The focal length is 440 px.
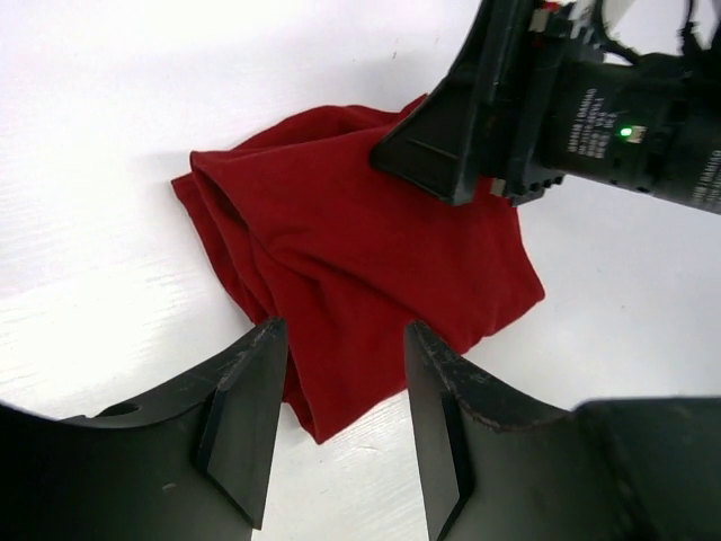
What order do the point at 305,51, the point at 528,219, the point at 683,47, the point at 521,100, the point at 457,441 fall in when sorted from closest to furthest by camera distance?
the point at 457,441 < the point at 683,47 < the point at 521,100 < the point at 305,51 < the point at 528,219

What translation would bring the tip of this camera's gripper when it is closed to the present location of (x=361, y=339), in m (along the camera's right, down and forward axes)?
(0.004, 0.020, 0.108)

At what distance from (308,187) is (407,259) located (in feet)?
0.245

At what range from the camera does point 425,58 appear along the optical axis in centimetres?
35.3

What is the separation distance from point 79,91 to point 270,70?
11.8cm

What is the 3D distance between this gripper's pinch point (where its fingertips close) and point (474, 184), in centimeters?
12.0

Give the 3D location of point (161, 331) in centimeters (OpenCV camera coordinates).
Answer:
(-12.2, 3.3, 26.4)

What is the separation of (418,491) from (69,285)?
26.7cm

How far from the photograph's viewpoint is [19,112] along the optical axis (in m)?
0.246

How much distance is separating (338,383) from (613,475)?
8.93 inches

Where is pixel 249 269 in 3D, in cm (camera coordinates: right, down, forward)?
(-6.6, -0.4, 25.6)

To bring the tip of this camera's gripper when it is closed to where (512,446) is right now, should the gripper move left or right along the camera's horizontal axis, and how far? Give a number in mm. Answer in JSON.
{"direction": "right", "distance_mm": 22}

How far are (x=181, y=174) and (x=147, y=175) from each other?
0.066 ft

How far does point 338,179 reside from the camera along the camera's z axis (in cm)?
25.7

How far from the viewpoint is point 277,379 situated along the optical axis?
13.1 cm

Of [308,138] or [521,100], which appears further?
[308,138]

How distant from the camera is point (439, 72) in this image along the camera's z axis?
0.357m

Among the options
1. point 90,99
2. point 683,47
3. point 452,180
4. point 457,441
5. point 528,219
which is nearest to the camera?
point 457,441

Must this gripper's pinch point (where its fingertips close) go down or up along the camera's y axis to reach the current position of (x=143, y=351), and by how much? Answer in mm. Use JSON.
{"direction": "down", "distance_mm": 28}

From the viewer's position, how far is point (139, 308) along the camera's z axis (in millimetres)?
261

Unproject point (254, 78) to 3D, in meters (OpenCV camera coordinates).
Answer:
(-0.075, -0.135, 0.298)

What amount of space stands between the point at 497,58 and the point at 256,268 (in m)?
0.165

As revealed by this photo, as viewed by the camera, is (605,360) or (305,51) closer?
(305,51)

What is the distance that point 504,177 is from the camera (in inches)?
9.12

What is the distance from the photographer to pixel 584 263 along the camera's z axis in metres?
0.400

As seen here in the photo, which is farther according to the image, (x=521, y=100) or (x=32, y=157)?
(x=32, y=157)

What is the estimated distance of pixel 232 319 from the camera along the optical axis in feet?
0.919
